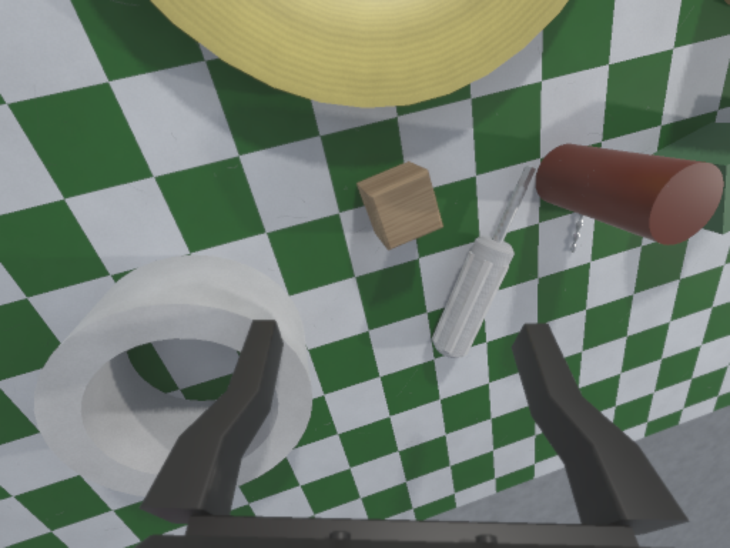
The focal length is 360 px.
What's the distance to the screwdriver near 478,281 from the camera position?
19.3 cm.

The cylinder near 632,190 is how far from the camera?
14.4 cm.

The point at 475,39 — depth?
14.9 cm.

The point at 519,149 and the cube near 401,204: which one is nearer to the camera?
The cube near 401,204.

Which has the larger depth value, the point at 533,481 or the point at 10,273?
The point at 533,481.

